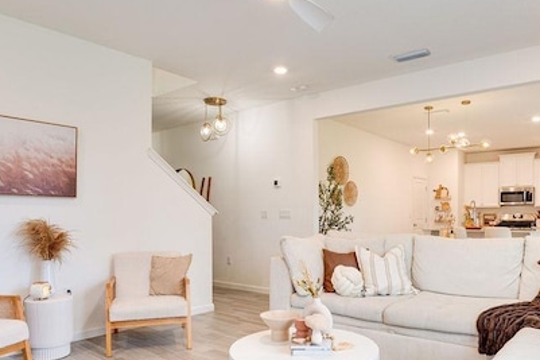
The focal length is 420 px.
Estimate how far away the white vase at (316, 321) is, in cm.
227.9
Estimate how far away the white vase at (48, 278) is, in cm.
355.9
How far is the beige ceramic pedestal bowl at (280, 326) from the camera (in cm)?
244.5
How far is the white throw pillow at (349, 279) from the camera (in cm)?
345.5
